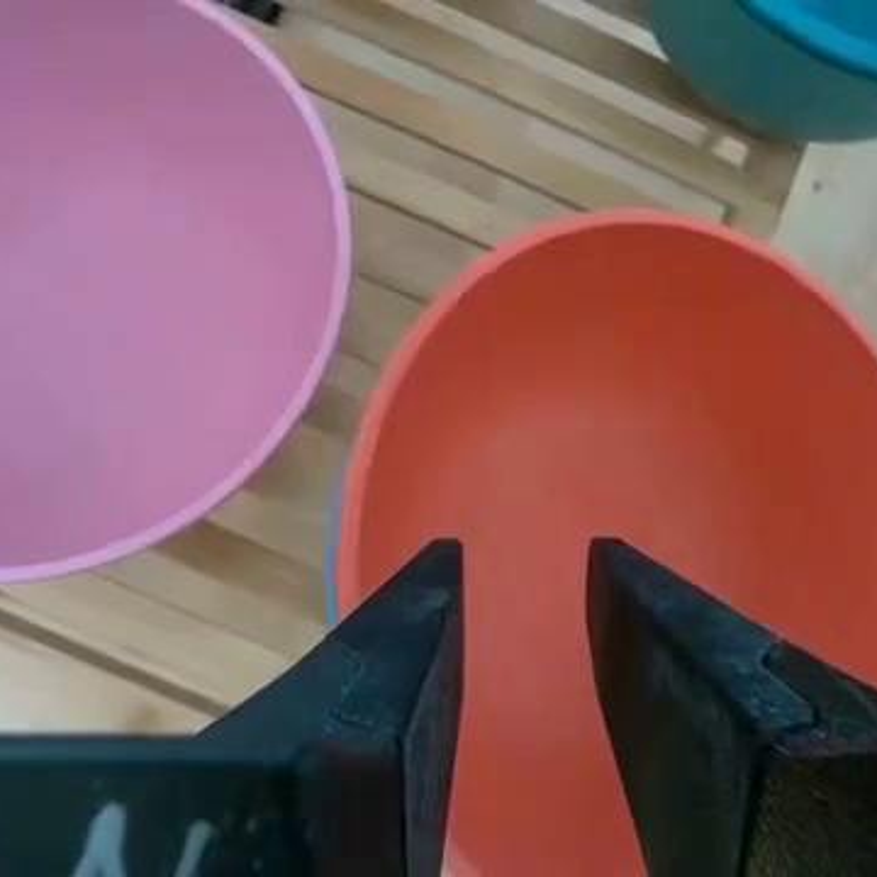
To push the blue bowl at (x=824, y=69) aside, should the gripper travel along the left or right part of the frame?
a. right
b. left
a.
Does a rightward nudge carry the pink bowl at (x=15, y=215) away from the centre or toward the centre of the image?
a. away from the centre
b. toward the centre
b.
